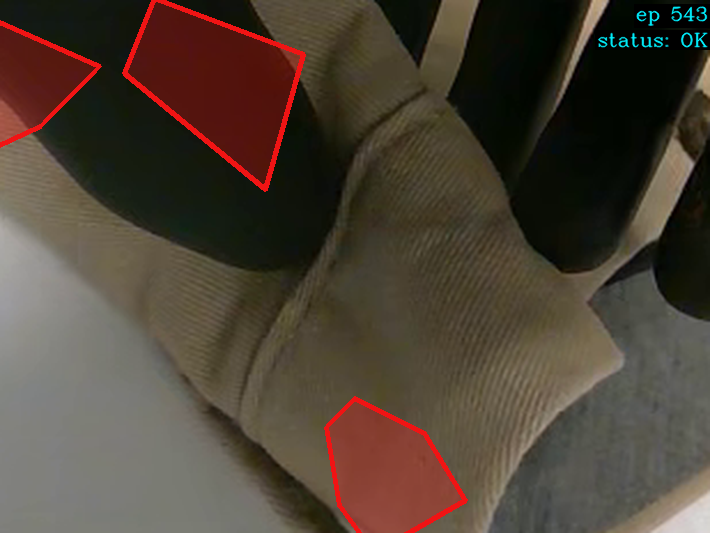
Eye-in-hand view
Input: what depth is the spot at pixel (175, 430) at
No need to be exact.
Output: 5 inches.
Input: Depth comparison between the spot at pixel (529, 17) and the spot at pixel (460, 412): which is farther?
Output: The spot at pixel (529, 17).
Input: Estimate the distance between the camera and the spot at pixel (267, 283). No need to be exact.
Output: 5 inches.
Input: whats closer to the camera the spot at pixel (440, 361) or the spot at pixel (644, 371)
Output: The spot at pixel (440, 361).
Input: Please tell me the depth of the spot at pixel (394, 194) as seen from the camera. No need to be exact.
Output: 5 inches.
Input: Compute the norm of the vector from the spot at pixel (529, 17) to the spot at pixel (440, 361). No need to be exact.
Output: 2 inches.
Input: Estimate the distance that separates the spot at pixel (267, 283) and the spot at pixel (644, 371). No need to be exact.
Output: 3 inches.
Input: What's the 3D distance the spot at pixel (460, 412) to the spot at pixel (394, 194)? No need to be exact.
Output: 1 inch.
